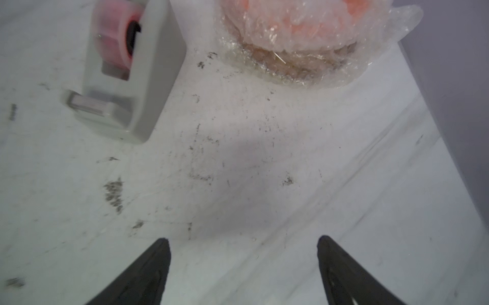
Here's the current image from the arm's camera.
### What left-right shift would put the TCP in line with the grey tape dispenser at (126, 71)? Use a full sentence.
For the fingers to line up with the grey tape dispenser at (126, 71), the hand should shift 9.3 cm to the left.

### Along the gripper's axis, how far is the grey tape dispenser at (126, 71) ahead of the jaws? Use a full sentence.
The forward offset of the grey tape dispenser at (126, 71) from the gripper's fingertips along the tool axis is 8.5 cm.

